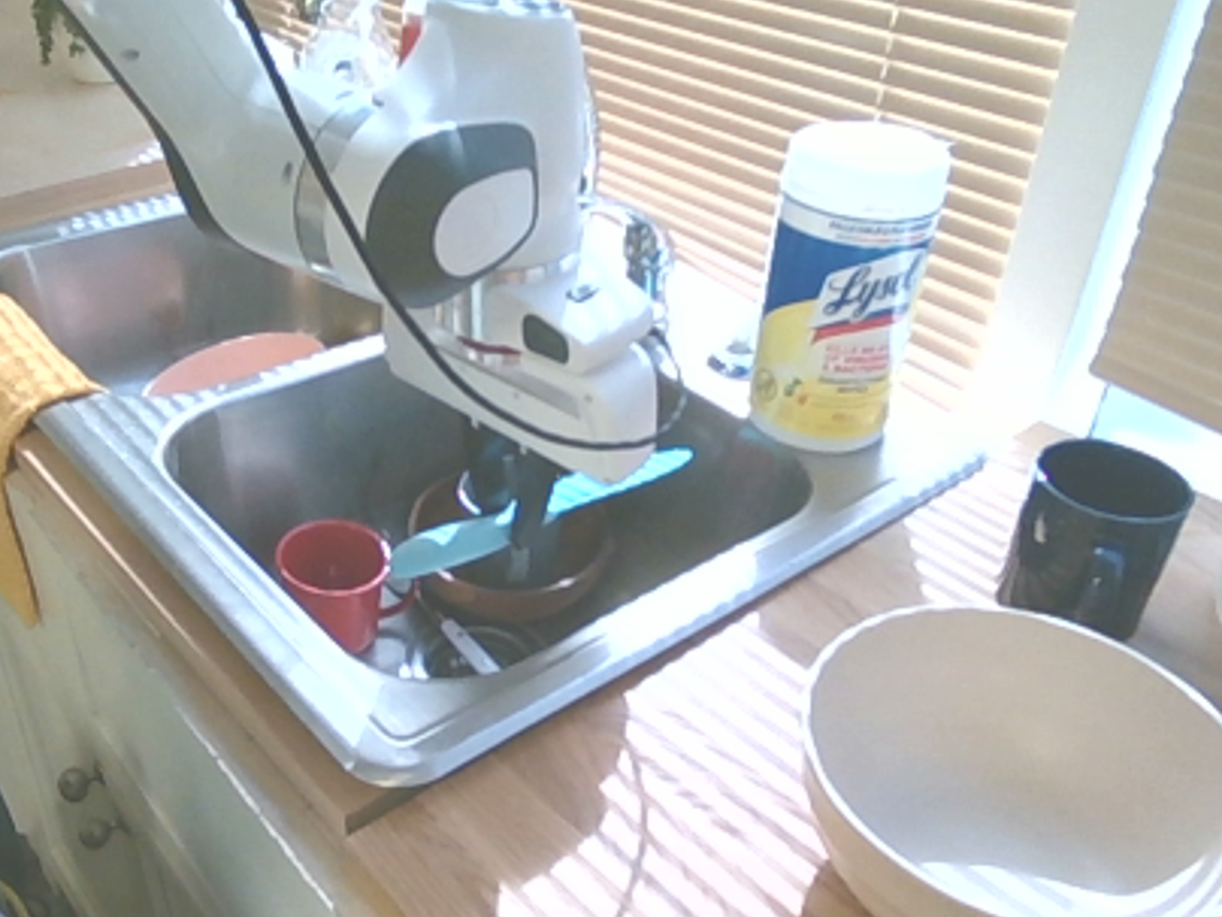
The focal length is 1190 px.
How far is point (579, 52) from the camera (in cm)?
58.6
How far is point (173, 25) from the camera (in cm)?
52.8
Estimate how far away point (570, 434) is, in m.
0.676
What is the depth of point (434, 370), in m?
0.746
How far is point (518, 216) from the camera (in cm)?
57.1
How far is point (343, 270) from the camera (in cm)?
55.5
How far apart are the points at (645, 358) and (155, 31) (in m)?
0.298
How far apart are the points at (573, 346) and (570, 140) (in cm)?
10.3
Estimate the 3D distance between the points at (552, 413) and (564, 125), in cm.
16.1
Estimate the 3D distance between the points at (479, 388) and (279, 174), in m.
0.206
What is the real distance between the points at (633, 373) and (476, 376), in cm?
10.9
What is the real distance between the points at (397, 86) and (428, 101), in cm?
1.9
